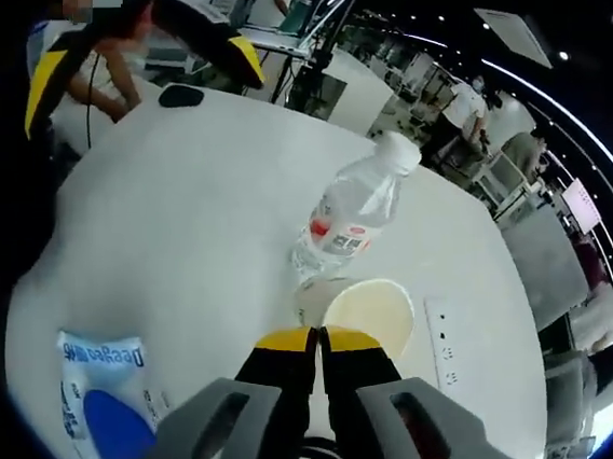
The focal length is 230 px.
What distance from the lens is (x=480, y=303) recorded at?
373 millimetres

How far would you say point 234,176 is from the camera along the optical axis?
1.050 feet

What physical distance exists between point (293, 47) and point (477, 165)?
3477 millimetres

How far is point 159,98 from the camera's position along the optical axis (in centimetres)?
35.7

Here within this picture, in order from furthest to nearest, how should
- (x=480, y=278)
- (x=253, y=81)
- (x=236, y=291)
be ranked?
(x=480, y=278) → (x=236, y=291) → (x=253, y=81)

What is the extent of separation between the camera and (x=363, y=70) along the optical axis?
1.865m

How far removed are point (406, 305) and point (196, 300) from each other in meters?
0.188

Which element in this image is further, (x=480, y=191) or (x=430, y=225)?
(x=480, y=191)

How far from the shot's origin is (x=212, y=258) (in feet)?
0.770

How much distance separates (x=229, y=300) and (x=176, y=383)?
0.104 meters

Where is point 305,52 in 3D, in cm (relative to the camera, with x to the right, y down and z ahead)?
(-0.5, -45.8, 46.0)

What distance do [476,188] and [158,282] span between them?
10.872ft

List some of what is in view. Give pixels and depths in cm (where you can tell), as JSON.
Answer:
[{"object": "packet", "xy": [105, 409]}, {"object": "bottle", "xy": [353, 221], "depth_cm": 18.1}, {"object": "black mouse", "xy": [180, 95], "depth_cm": 38.2}, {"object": "white power strip", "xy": [445, 345], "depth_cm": 27.6}, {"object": "white paper cup", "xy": [369, 316], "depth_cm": 12.5}]

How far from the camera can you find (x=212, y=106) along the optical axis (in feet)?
1.374

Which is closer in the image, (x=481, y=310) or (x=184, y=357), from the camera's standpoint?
(x=184, y=357)

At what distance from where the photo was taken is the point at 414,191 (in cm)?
52.2

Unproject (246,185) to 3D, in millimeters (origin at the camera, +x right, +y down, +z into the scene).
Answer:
(-86, -63, 318)

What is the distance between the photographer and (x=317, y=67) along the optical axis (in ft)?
2.143
